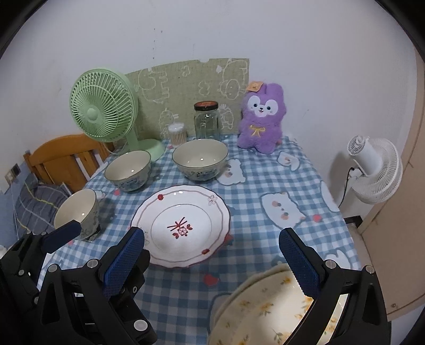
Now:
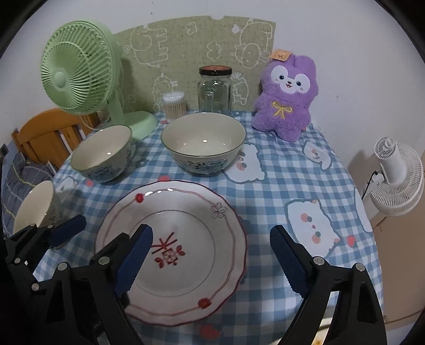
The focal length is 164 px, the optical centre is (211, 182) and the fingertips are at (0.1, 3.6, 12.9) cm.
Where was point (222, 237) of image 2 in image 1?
[215, 215]
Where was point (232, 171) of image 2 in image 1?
[222, 178]
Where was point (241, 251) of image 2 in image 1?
[227, 220]
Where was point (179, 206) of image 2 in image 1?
[187, 201]
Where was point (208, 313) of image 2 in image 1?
[207, 256]
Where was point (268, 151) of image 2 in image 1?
[248, 162]
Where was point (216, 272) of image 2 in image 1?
[212, 235]
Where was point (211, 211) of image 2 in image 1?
[208, 201]
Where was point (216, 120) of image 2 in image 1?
[208, 144]
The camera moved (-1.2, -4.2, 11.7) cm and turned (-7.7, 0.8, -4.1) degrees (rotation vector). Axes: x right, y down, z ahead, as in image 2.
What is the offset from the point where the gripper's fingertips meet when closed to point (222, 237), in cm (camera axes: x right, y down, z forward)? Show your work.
Match in image 1: (215, 215)
Lens distortion: small
Corrected for the turn = (215, 215) rotated by (7.7, -0.8, 4.1) degrees = (211, 193)
Disparity in y = 193 - 237 = -44 px
Pixels from centre = 193 - 182 = 11 px
Depth = (focal length · move down - pixels from centre · move ahead) / disparity = (164 · (-4.2) - 11 · 11.7) / (-44) = (-688.8 - 128.7) / (-44) = -817.5 / (-44) = 18.6 cm
Right of the camera ≈ 1.3 cm
Down from the camera ≈ 6.5 cm
From the fingertips = (right, down, depth) - fingertips = (1.3, 6.5, 18.6) - (0.1, 3.6, 12.9) = (1.2, 2.9, 5.7) cm
Between the fingers? no
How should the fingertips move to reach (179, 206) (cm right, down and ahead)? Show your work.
Match in image 1: (187, 201)
Lens distortion: small
Corrected for the turn = (187, 201) rotated by (7.7, -0.8, 4.1) degrees = (184, 177)
Disparity in y = 177 - 206 = -29 px
Pixels from centre = 177 - 182 = -5 px
Depth = (focal length · move down - pixels from centre · move ahead) / disparity = (164 · (-4.2) - (-5) · 11.7) / (-29) = (-688.8 - (-58.5)) / (-29) = -630.3 / (-29) = 21.7 cm
Right of the camera = (x - centre x) · depth / focal length = (179 - 211) · 21.7 / 164 = -4.2 cm
Down from the camera = (y - centre y) · depth / focal length = (206 - 182) · 21.7 / 164 = 3.2 cm
From the fingertips = (right, down, depth) - fingertips = (-4.2, 3.2, 21.7) - (0.1, 3.6, 12.9) = (-4.3, -0.4, 8.8) cm
Between the fingers? no
